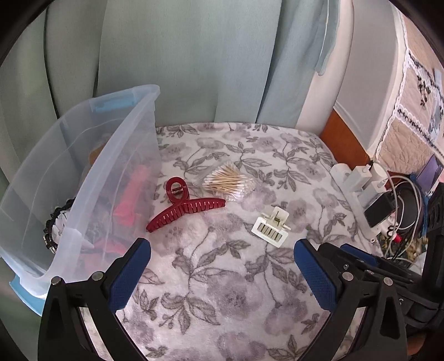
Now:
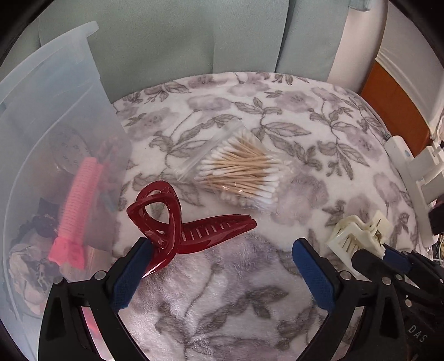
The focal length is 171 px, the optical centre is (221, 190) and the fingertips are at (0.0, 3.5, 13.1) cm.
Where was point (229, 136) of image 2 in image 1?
[221, 165]
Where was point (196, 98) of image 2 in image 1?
[202, 139]
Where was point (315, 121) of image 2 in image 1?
[276, 157]
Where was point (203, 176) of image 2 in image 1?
[207, 183]
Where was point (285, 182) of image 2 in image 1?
[248, 189]
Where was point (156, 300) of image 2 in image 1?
[175, 247]
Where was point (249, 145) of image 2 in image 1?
[231, 169]
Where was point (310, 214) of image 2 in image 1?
[263, 207]
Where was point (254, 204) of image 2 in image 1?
[231, 198]
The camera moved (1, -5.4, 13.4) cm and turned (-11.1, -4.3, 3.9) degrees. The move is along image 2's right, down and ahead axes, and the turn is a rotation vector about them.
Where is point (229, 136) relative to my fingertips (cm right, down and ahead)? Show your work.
Same point in image 1: (221, 165)
Lens distortion: small
Corrected for the turn = (221, 165) rotated by (11.1, 4.3, -3.9) degrees = (231, 129)
Disparity in y = 129 − 136 = -7 px, too small to triangulate
Depth by eye ≈ 15.7 cm
Right of the camera ≈ 0.8 cm
Down from the camera ≈ -5.2 cm
Offset = (right, down, depth) − fingertips = (0.8, -5.2, 15.7) − (0.0, 3.5, 13.1) = (0.8, -8.7, 2.6) cm
Between the fingers? no
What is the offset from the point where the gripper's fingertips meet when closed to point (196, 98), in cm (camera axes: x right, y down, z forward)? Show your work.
Same point in image 1: (202, 139)
Lens distortion: too large to triangulate
Depth by eye ≈ 22.4 cm
Right of the camera ≈ -3.6 cm
Down from the camera ≈ -13.6 cm
Offset = (right, down, depth) − fingertips = (-3.6, -13.6, 22.4) − (0.0, 3.5, 13.1) = (-3.6, -17.1, 9.3) cm
Between the fingers? no
